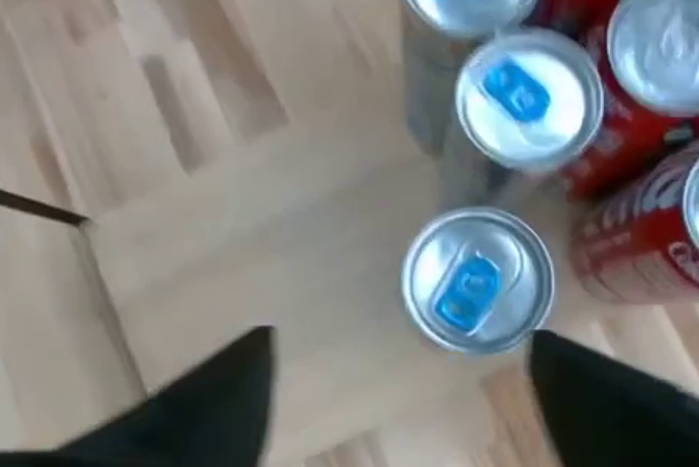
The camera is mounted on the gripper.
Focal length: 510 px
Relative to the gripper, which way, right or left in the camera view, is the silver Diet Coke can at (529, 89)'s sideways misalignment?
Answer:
right
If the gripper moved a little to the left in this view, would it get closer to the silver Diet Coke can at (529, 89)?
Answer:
no
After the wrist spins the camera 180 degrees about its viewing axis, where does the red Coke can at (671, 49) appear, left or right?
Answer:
left
